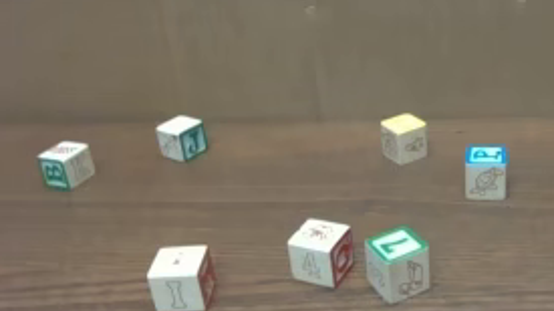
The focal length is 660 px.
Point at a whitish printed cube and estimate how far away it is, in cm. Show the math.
Position in the image: (182, 273)
Opposite edges: (148, 278), (214, 278)
Size in pixels = 214 − 148 = 66 px
Actual size ≈ 3.9 cm
Distance from the camera = focal length × actual size / size in pixels = 660 × 3.9 / 66 = 39.0 cm
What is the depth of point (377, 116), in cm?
64.9
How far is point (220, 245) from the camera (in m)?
0.465
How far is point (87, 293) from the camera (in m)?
0.426
